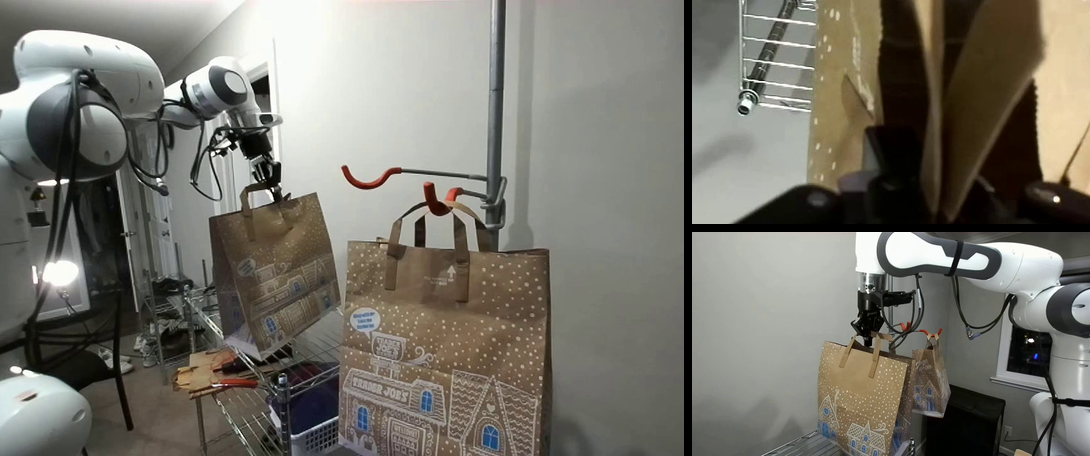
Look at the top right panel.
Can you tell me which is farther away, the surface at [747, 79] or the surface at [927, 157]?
surface at [747, 79]
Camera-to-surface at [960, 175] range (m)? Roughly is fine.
0.13
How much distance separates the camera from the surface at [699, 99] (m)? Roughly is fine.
0.91
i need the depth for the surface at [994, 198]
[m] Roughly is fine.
0.13
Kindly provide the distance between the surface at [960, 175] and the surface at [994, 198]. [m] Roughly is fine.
0.01
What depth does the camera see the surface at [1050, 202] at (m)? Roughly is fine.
0.13
